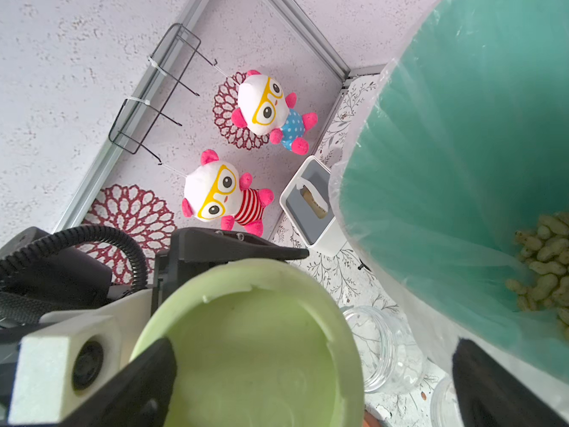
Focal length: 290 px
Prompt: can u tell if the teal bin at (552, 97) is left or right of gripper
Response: right

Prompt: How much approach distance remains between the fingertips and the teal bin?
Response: 18 centimeters

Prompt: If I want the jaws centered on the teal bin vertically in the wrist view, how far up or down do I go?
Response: up by 5 centimeters

